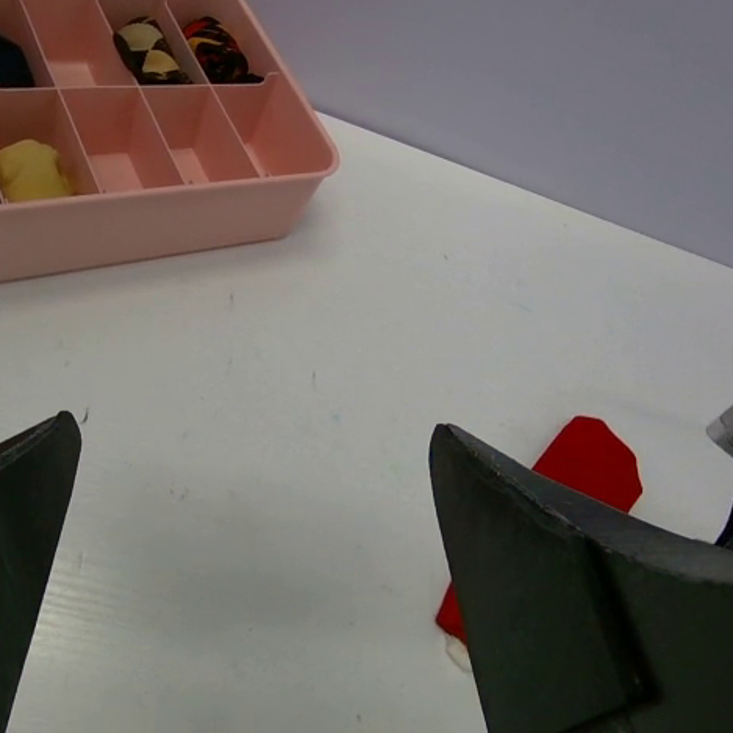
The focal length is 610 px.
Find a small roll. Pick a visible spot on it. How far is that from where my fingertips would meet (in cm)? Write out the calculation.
Where the fingertips would meet: pixel (253, 434), depth ≈ 14.9 cm
Small roll: pixel (27, 166), depth ≈ 41.2 cm
Ahead = object depth − fingertip depth = 41.2 − 14.9 = 26.3 cm
Right of the fingertips ≈ -16.4 cm
Down from the fingertips ≈ -15.0 cm
Distance = √(ahead² + right² + down²) = √(26.3² + (-16.4)² + (-15.0)²) = 34.4 cm
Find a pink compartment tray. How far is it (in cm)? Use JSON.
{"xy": [197, 166], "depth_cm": 52.3}
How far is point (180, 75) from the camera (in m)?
0.491
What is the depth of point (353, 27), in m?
0.564
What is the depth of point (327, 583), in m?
0.383
